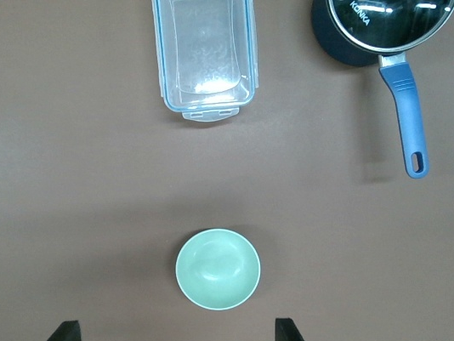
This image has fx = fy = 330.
Operator: Let me know the depth of the blue bowl. Measure in cm. No need to be exact. Digits only.
Robot: 57
Operator: I'd like to know the width of the blue bowl. Measure in cm. No need to be exact. Digits only.
Robot: 14
